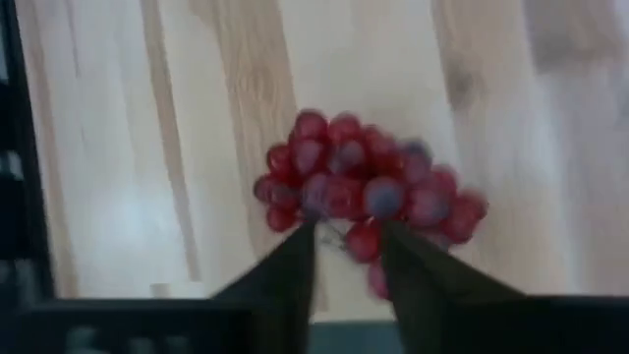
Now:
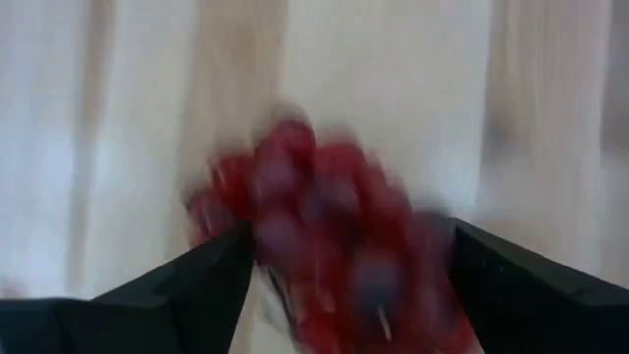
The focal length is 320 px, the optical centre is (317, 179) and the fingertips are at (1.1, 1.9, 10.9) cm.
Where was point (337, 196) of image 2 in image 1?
[349, 152]
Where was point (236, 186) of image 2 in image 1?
[285, 166]
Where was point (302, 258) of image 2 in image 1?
[337, 197]
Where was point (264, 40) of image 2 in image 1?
[276, 69]
